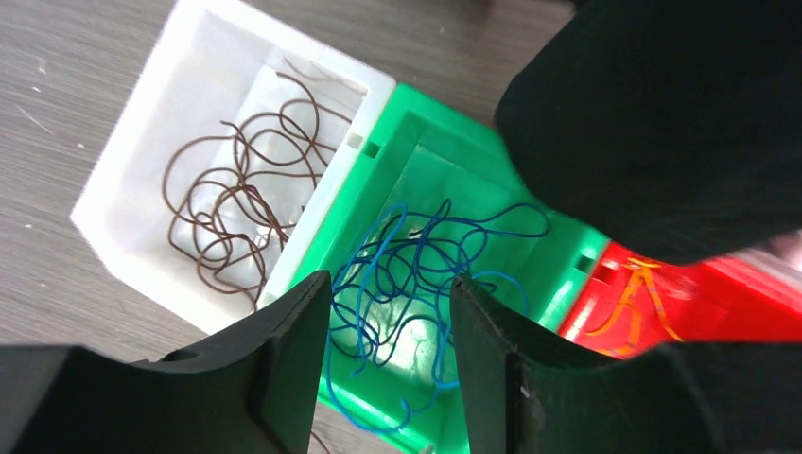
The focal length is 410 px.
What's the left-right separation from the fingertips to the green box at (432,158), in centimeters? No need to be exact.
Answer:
3 centimeters to the right
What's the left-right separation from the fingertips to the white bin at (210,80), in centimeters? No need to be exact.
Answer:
11 centimeters to the left
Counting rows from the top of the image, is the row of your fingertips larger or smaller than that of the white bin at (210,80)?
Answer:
larger
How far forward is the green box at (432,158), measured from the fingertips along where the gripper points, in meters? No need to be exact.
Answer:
0.12 meters
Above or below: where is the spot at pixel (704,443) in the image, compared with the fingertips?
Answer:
below
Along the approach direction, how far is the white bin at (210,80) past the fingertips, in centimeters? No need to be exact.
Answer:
14 centimeters
